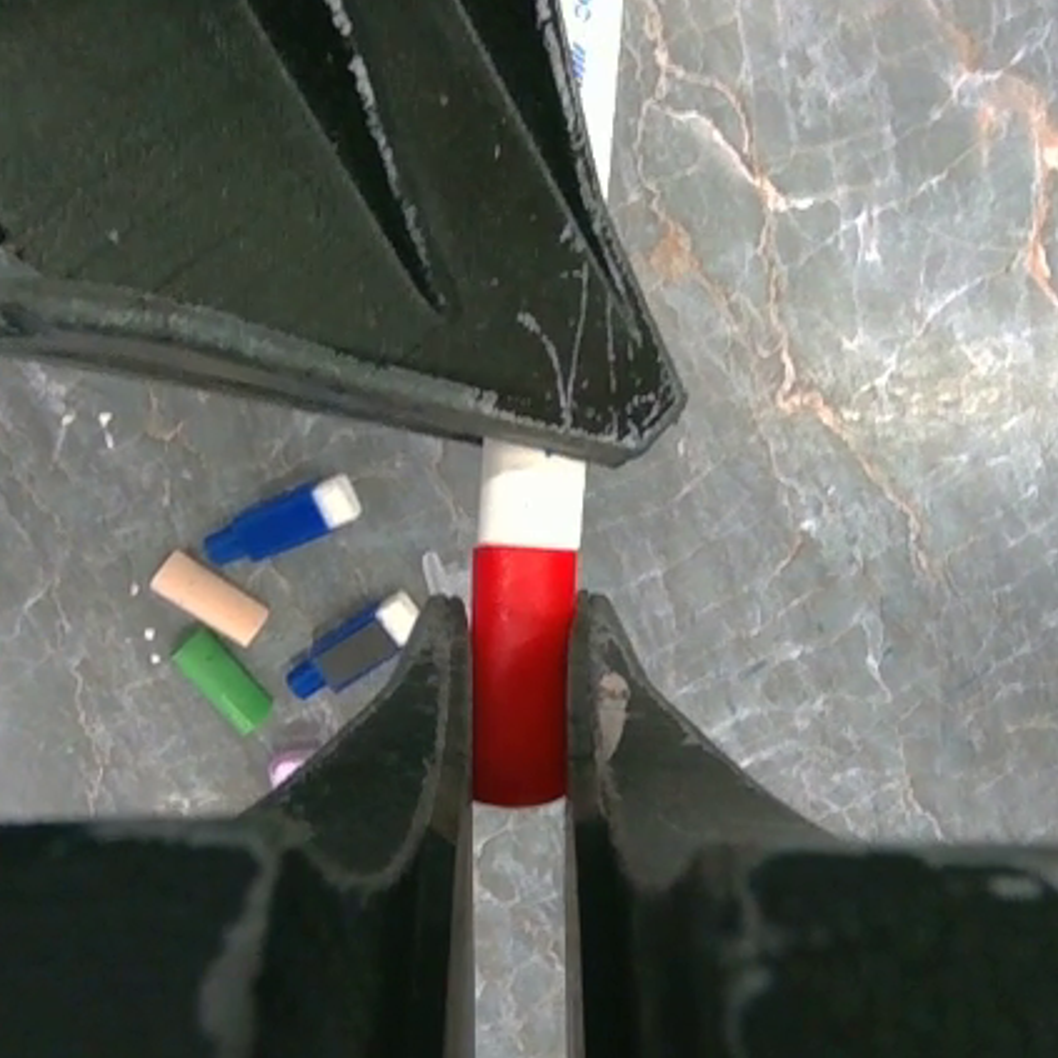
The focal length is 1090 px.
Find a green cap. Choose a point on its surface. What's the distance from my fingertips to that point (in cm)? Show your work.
Where the fingertips would meet: pixel (525, 616), depth: about 14.9 cm
Green cap: pixel (201, 654), depth: about 28.8 cm
Forward = object depth - fingertip depth = 28.8 - 14.9 = 13.9 cm
Right of the fingertips: about -8.8 cm
Down from the fingertips: about 2.8 cm
Total distance = sqrt(forward^2 + right^2 + down^2) = sqrt(13.9^2 + (-8.8)^2 + 2.8^2) = 16.7 cm
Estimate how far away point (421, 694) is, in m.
0.105
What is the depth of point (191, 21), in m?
0.084
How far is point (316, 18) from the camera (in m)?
0.090
